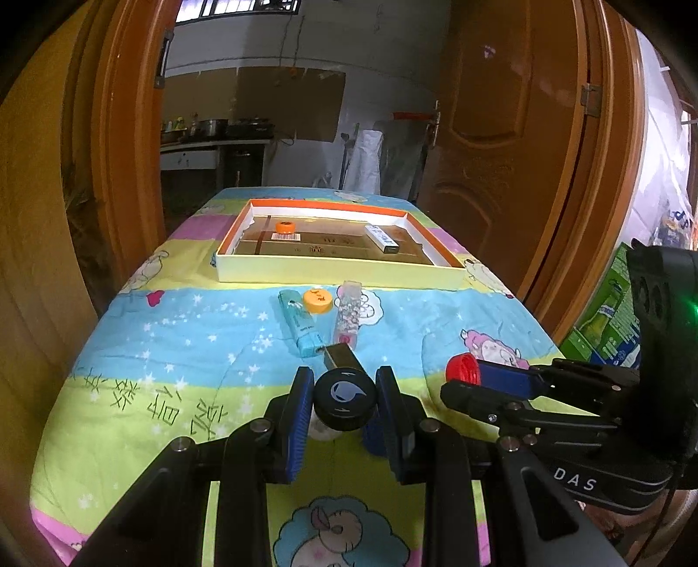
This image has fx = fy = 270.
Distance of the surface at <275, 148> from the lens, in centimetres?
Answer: Its depth is about 186.7 cm.
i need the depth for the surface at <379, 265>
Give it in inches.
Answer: About 11.5 in.
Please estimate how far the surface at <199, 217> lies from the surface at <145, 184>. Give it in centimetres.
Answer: It's about 16.6 cm.
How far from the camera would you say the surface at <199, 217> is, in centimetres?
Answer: It's roughly 42.3 cm from the lens.
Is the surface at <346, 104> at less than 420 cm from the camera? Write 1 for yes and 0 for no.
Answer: 1
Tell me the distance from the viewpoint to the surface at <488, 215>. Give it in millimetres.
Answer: I'd say 743 mm.
